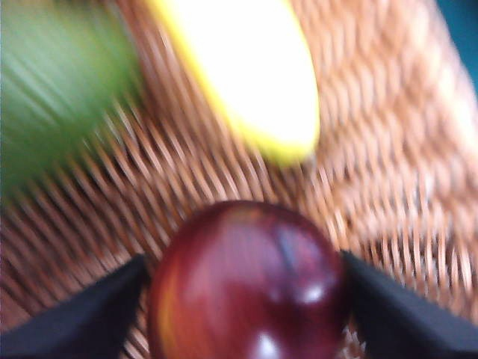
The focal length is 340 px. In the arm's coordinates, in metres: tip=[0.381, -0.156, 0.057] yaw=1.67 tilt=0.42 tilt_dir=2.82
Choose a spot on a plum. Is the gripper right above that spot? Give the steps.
Plum: at (246, 284)
Spot straight below the gripper: (247, 261)
Error right in the image ≈ -0.007 m
Error up in the image ≈ 0.002 m
Image right, in the arm's axes = (cos(yaw), sin(yaw)) = (cos(1.67), sin(1.67)) = (-0.099, 0.995)
Image up, in the arm's axes = (-sin(yaw), cos(yaw)) = (-0.995, -0.099)
Move = error right · image right + error up · image up = -0.007 · (-0.099, 0.995) + 0.002 · (-0.995, -0.099) = (-0.001, -0.007) m
New position = tip + move = (0.381, -0.156) + (-0.001, -0.007) = (0.380, -0.163) m
Distance to move = √((-0.001)² + (-0.007)²) = 0.007 m
Lined up (within 0.02 m)? 0.007 < 0.02, so yes
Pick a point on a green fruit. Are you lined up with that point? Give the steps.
Green fruit: at (52, 90)
Spot straight below the gripper: (247, 261)
Error right in the image ≈ -0.057 m
Error up in the image ≈ 0.053 m
Image right, in the arm's axes = (cos(yaw), sin(yaw)) = (cos(1.67), sin(1.67)) = (-0.099, 0.995)
Image up, in the arm's axes = (-sin(yaw), cos(yaw)) = (-0.995, -0.099)
Move = error right · image right + error up · image up = -0.057 · (-0.099, 0.995) + 0.053 · (-0.995, -0.099) = (-0.047, -0.062) m
New position = tip + move = (0.381, -0.156) + (-0.047, -0.062) = (0.334, -0.218) m
Distance to move = √((-0.047)² + (-0.062)²) = 0.078 m
Lined up (within 0.02 m)? 0.078 ≥ 0.02, so no
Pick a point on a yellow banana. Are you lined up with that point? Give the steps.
Yellow banana: at (246, 74)
Spot straight below the gripper: (247, 261)
Error right in the image ≈ -0.004 m
Error up in the image ≈ 0.062 m
Image right, in the arm's axes = (cos(yaw), sin(yaw)) = (cos(1.67), sin(1.67)) = (-0.099, 0.995)
Image up, in the arm's axes = (-sin(yaw), cos(yaw)) = (-0.995, -0.099)
Move = error right · image right + error up · image up = -0.004 · (-0.099, 0.995) + 0.062 · (-0.995, -0.099) = (-0.061, -0.010) m
New position = tip + move = (0.381, -0.156) + (-0.061, -0.010) = (0.320, -0.166) m
Distance to move = √((-0.061)² + (-0.010)²) = 0.062 m
Lined up (within 0.02 m)? 0.062 ≥ 0.02, so no
